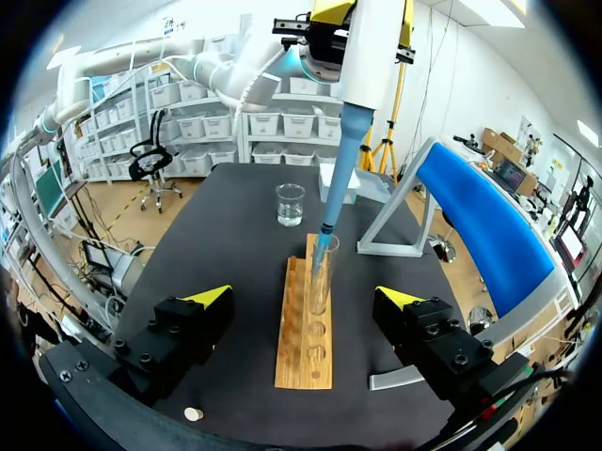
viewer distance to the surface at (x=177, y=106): 1464 mm.
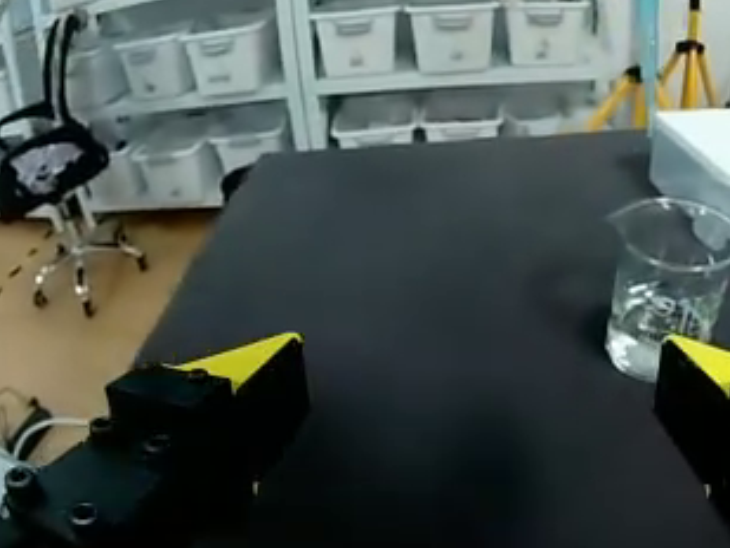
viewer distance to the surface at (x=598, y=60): 1518 mm.
